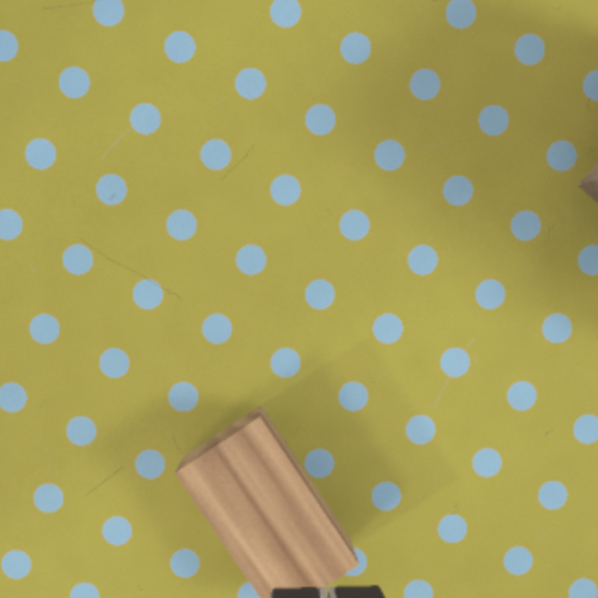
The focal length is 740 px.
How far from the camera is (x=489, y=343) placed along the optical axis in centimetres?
23.1

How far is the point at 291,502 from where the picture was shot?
207 millimetres

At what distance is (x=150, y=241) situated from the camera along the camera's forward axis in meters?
0.23

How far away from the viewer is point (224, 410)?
0.23m

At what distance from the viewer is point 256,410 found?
22.5 centimetres

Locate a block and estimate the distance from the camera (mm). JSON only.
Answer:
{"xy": [265, 508], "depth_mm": 207}

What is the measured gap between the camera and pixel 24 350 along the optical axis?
0.23 meters

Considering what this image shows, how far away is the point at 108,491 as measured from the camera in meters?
0.23

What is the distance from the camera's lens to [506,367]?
23.2 cm
